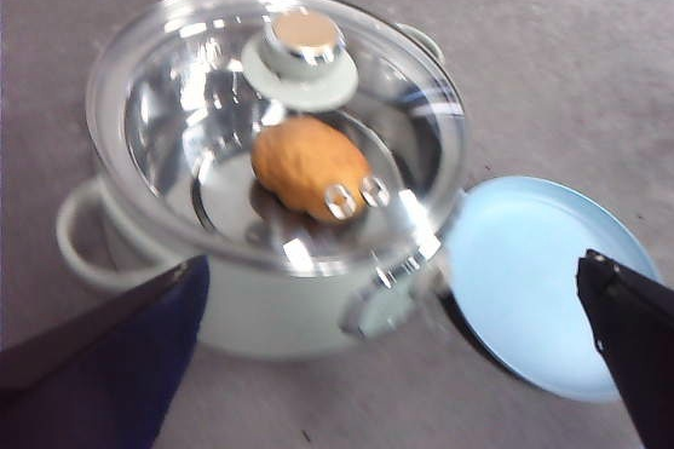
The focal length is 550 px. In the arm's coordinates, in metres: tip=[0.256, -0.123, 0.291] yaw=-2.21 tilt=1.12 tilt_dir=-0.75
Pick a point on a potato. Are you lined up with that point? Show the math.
Potato: at (310, 165)
Going straight down, the gripper lands: below the picture
Gap right in the picture ≈ -0.023 m
Gap up in the picture ≈ 0.184 m
Picture right, in the arm's axes = (cos(yaw), sin(yaw)) = (cos(-2.21), sin(-2.21)) = (-0.597, -0.803)
Picture up, in the arm's axes = (-sin(yaw), cos(yaw)) = (0.803, -0.597)
Move = gap right × picture right + gap up × picture up = -0.023 × (-0.597, -0.803) + 0.184 × (0.803, -0.597) = (0.161, -0.091) m
Goal = tip + move = (0.256, -0.123) + (0.161, -0.091) = (0.417, -0.214) m
Length of the move = √(0.161² + (-0.091)²) = 0.185 m
Lined up (within 0.02 m)? 0.185 ≥ 0.02, so no
